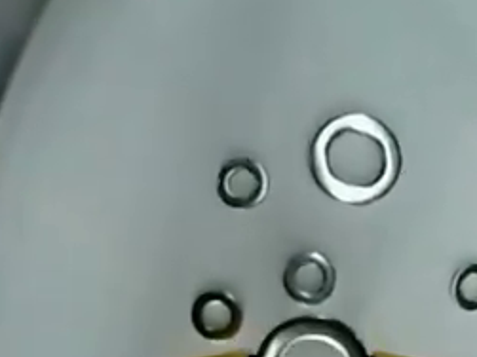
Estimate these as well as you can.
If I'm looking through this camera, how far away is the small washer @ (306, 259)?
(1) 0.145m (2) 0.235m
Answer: (1) 0.145m
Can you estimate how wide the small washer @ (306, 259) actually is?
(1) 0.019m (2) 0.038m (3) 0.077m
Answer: (1) 0.019m
